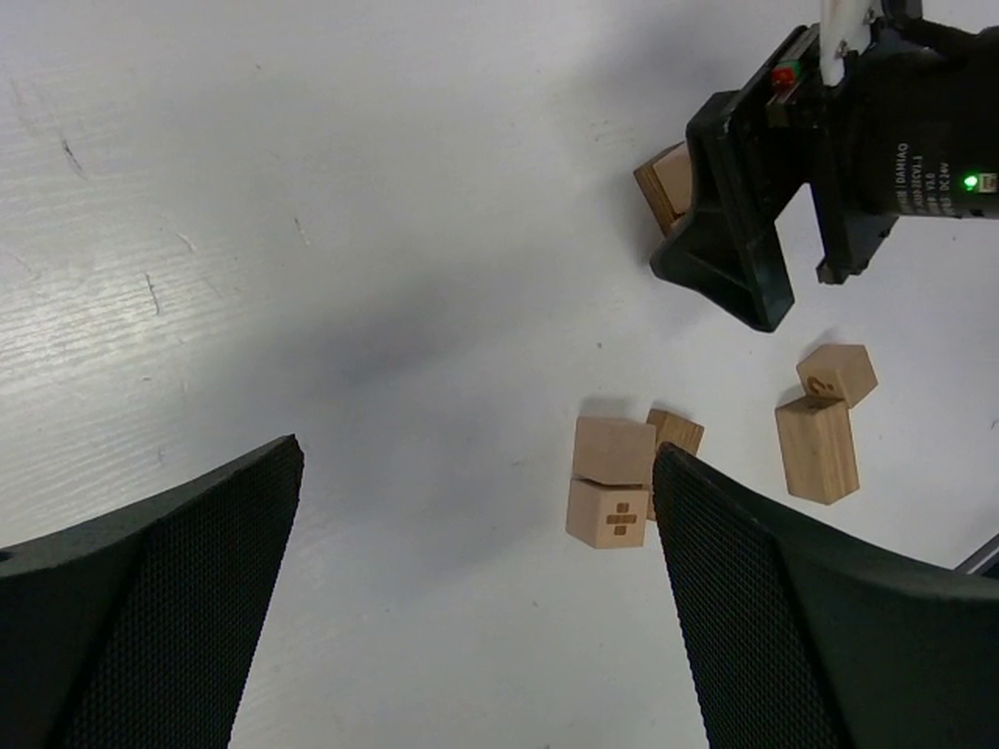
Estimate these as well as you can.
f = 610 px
[request] Pulling a string tight with the block at (814, 425) as the anchor and the small cube at (604, 518) as the far end, which way does it stretch in the image, left or right?
A) left
B) right
[reply] A) left
[request] For a narrow frame that holds only half the photo, right or left, which half should go in so the block at (814, 425) is excluded?
A) right
B) left
[reply] B) left
[request] Which side of the small cube at (604, 518) is its far side from the gripper, right or left, as the camera sees it?
A) left
B) right
[reply] B) right
[request] With pixel x growing to the right, is the plain cube at (675, 429)'s x-coordinate smaller or larger than the gripper's in the camera image?
A) larger
B) smaller
[reply] A) larger
[request] Annotating this image, I draw a line starting at the gripper and ending at the plain cube at (675, 429). Does it head left or right?
A) right
B) left
[reply] A) right
